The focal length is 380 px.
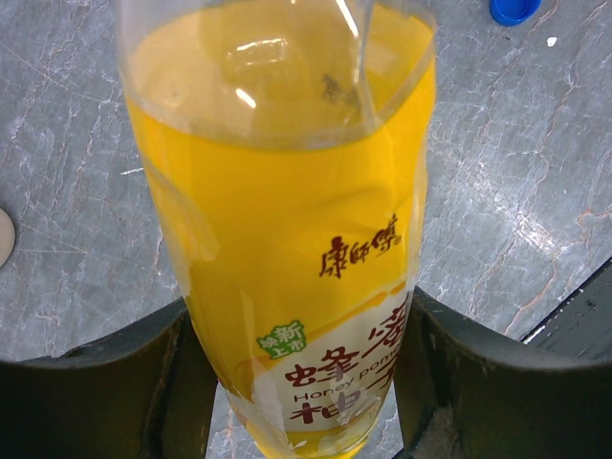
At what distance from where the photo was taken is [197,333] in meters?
0.094

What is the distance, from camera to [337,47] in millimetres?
66

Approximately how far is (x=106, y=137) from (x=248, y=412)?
10.92 inches

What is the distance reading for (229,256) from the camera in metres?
0.070

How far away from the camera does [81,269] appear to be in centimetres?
31.8

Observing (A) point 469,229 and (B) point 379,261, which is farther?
(A) point 469,229

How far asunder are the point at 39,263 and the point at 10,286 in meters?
0.036

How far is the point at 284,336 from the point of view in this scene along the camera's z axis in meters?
0.078

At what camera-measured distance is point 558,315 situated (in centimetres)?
29.6

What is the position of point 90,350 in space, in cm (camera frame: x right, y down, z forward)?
(-4.5, 2.4, 7.5)

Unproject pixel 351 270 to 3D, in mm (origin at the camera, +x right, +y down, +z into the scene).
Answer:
(8, 8, 73)

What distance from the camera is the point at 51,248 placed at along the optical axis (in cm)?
31.7

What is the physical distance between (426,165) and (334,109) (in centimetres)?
24.0

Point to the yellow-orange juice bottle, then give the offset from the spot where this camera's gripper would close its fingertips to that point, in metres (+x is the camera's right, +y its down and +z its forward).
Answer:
(287, 239), offset (-0.002, -0.018, -0.082)

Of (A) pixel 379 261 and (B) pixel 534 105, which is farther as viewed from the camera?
(B) pixel 534 105

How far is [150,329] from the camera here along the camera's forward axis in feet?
0.291

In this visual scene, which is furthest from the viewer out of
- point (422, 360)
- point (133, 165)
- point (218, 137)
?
point (133, 165)

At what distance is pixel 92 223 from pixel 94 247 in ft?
0.067
